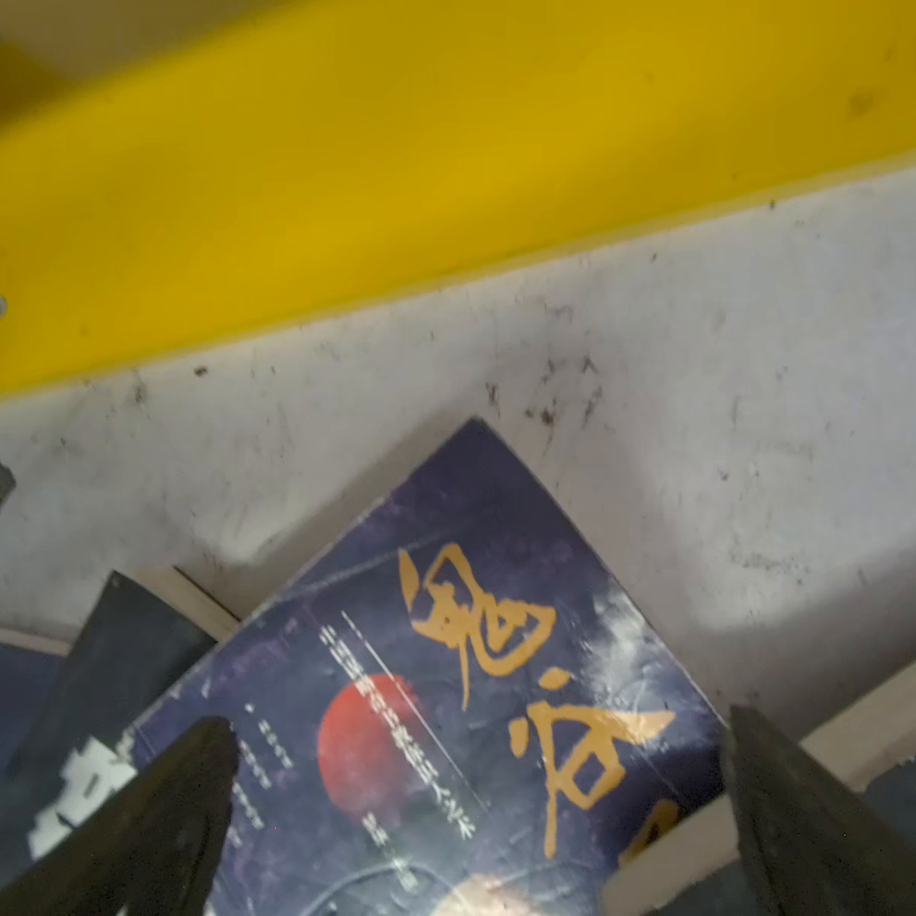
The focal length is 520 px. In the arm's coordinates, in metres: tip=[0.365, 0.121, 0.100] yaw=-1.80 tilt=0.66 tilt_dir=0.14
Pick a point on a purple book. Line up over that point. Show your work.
Purple book: at (462, 634)
Where the gripper would land: (519, 658)
Error right in the picture ≈ -0.017 m
Error up in the picture ≈ 0.006 m
Picture right, in the arm's axes = (cos(yaw), sin(yaw)) = (cos(-1.80), sin(-1.80)) = (-0.227, -0.974)
Picture up, in the arm's axes = (-sin(yaw), cos(yaw)) = (0.974, -0.227)
Move = error right · picture right + error up · picture up = -0.017 · (-0.227, -0.974) + 0.006 · (0.974, -0.227) = (0.010, 0.015) m
Target = tip + move = (0.365, 0.121) + (0.010, 0.015) = (0.375, 0.136) m
Distance to move = √(0.010² + 0.015²) = 0.018 m
Lined up to begin with (within 0.02 m)? 0.018 < 0.02, so yes
